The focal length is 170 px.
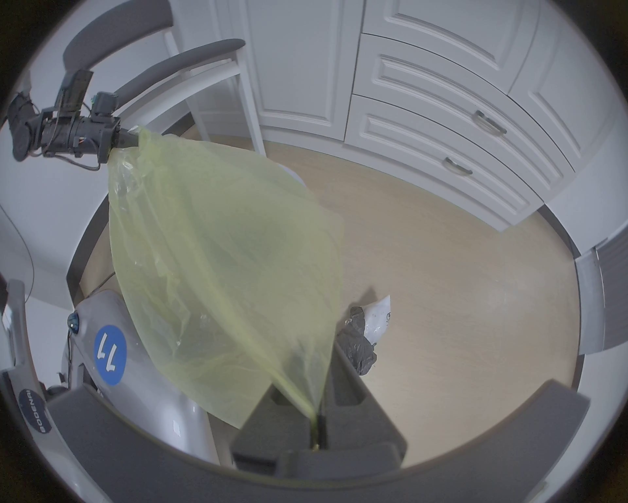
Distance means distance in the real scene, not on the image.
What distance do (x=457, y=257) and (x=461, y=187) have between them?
0.256 m

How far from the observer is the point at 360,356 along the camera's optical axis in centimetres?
27.8

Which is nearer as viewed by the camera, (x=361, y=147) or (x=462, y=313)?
(x=462, y=313)

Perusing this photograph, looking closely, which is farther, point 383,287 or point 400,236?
point 400,236

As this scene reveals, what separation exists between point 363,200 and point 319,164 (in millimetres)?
231

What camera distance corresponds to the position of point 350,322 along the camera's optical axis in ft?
1.188

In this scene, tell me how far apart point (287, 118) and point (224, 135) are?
1.360 ft

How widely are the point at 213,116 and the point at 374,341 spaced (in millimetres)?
1063

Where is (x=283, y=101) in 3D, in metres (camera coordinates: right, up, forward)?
(-0.107, 0.527, 0.472)

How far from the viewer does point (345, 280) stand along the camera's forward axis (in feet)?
1.458

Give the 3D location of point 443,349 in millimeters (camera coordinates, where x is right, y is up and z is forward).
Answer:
(368, -279, 368)

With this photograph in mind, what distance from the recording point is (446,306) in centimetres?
41.4

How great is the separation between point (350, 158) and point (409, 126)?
0.259 metres

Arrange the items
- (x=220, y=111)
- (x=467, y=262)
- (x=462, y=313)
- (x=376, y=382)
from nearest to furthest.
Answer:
(x=376, y=382) < (x=462, y=313) < (x=467, y=262) < (x=220, y=111)

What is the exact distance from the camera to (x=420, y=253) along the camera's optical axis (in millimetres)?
477

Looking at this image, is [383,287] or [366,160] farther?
[366,160]

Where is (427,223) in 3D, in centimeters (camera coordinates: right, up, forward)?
(39.5, 9.9, 52.1)

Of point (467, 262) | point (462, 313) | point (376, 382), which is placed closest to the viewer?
point (376, 382)

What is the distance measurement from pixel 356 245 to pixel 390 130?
1.261ft

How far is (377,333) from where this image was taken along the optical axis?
33.3 centimetres

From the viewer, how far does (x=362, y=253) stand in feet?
1.555

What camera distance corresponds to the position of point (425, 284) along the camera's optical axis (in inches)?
17.32

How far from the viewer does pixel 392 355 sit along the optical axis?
370 millimetres
